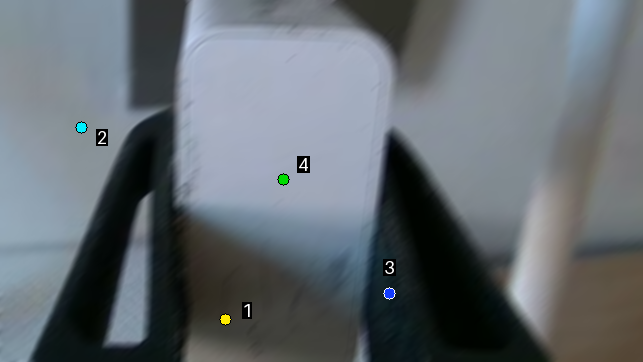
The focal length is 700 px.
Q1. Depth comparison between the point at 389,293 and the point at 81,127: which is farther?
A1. The point at 81,127.

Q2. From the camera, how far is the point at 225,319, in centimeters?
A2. 10.6 cm.

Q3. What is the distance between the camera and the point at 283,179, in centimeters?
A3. 9.6 cm.

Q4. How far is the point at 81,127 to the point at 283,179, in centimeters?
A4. 14.3 cm.

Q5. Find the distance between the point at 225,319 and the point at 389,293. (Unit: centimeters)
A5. 2.6 cm.

